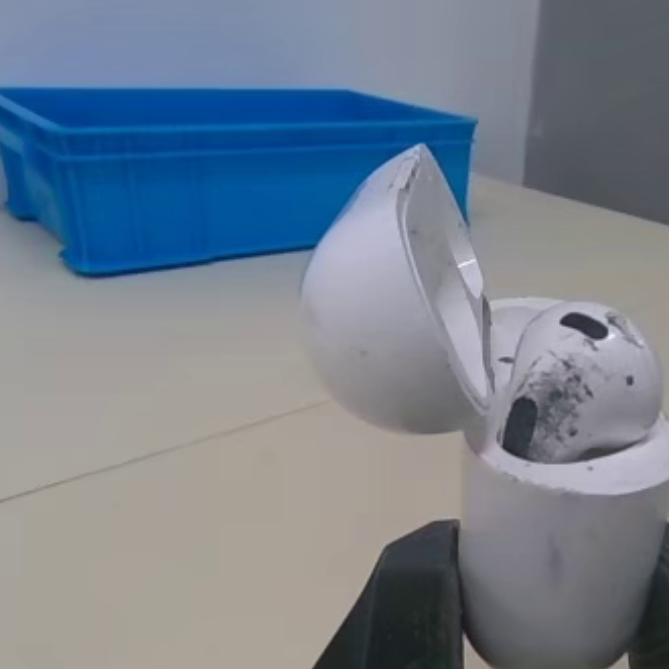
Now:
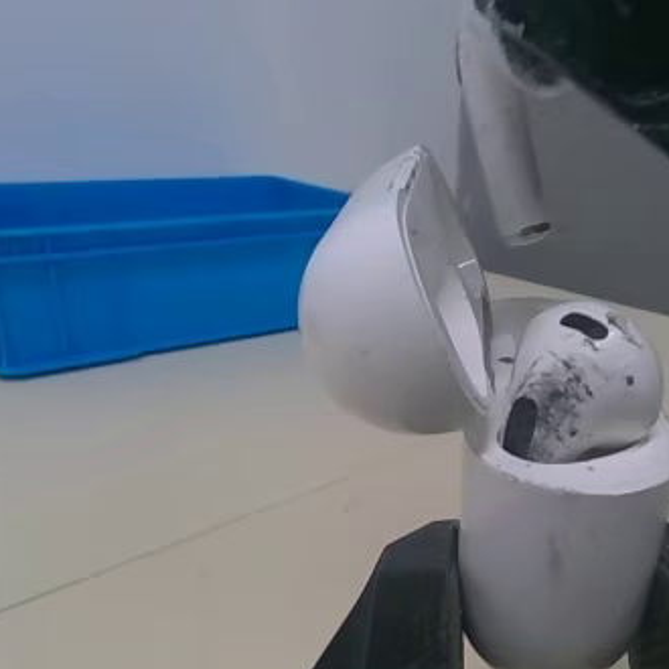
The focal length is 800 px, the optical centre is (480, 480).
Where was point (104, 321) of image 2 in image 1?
[180, 224]
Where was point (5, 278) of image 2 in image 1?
[87, 177]
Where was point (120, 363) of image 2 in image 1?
[194, 267]
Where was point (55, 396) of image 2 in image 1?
[133, 295]
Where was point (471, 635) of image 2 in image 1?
on the gripper
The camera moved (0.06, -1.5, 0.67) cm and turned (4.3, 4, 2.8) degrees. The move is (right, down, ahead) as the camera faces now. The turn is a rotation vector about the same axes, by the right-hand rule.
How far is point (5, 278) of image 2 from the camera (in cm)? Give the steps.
In image 1: (87, 177)
Lens distortion: too large to triangulate
Estimated depth ≈ 41.3 cm
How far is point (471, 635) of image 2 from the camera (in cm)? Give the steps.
In image 1: it moves with the camera, so can't triangulate
Estimated depth ≈ 8.2 cm
